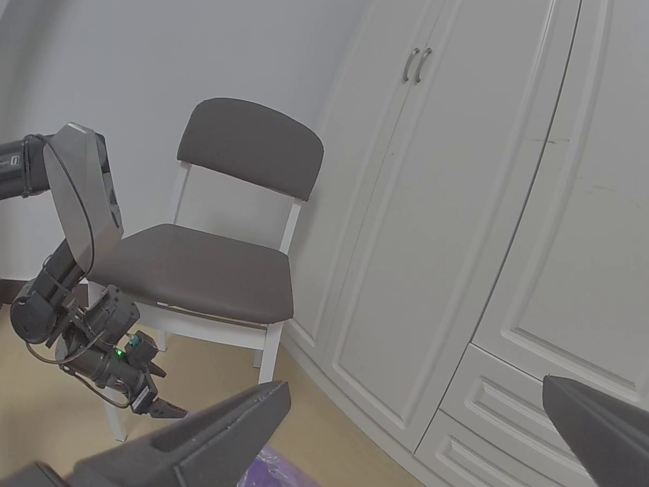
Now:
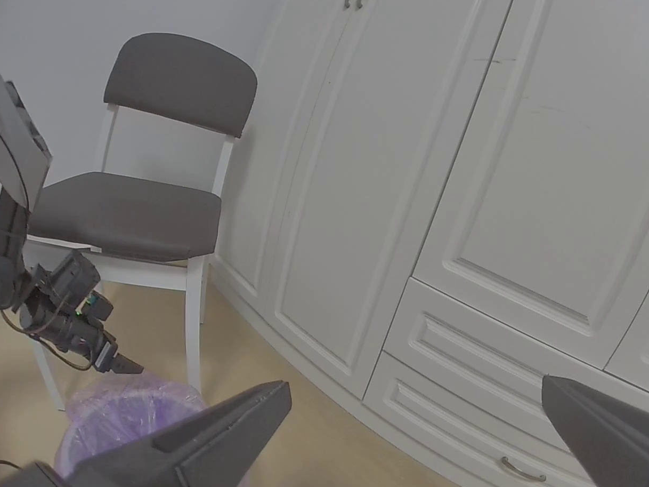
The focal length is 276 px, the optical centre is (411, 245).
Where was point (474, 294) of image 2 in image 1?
[530, 361]
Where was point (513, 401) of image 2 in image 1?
[562, 461]
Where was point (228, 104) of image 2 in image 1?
[295, 170]
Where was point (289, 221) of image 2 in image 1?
[352, 281]
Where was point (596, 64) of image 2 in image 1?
[644, 142]
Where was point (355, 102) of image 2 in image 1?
[417, 175]
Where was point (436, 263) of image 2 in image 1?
[495, 332]
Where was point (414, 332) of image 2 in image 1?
[471, 393]
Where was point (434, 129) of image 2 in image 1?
[494, 206]
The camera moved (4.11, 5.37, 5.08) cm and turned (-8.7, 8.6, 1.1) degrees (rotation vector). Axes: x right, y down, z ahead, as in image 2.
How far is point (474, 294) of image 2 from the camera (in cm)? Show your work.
Same point in image 1: (530, 361)
Lens distortion: too large to triangulate
Depth by eye ≈ 48.9 cm
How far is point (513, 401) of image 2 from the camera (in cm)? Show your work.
Same point in image 1: (562, 461)
Lens distortion: too large to triangulate
Depth by eye ≈ 46.3 cm
